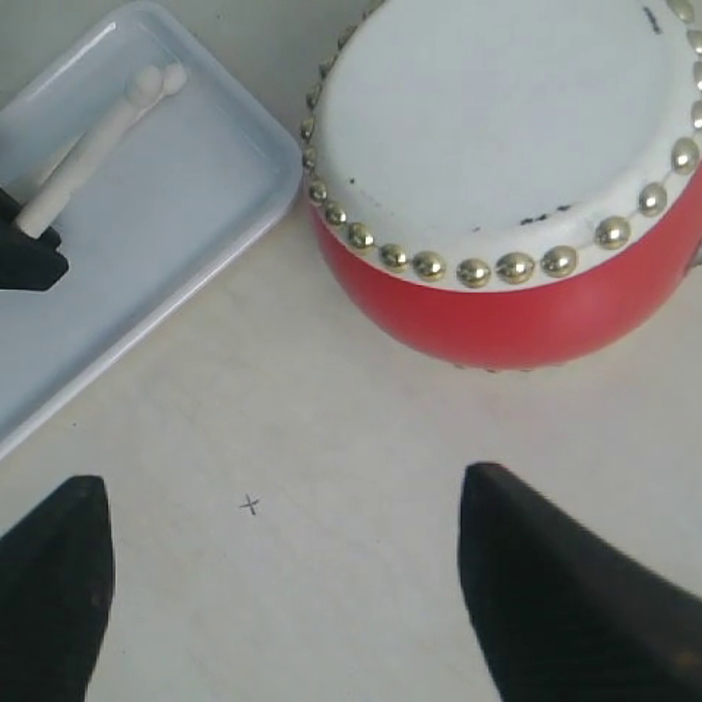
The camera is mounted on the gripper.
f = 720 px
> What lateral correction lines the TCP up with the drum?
6.8 centimetres right
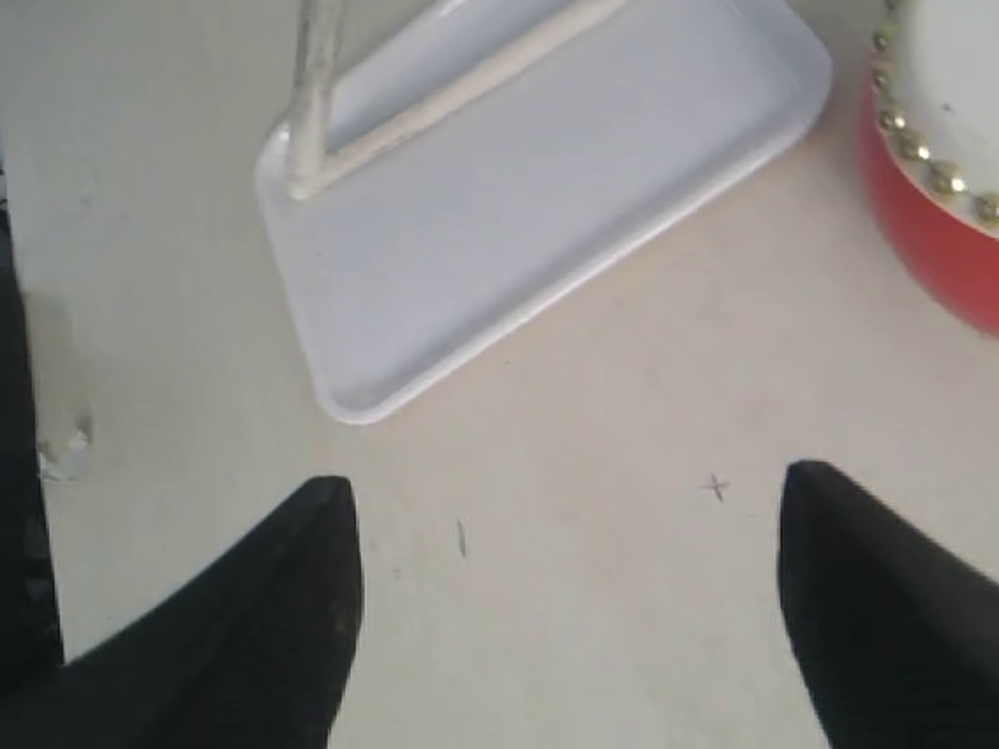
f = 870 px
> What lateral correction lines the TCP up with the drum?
9.9 centimetres right
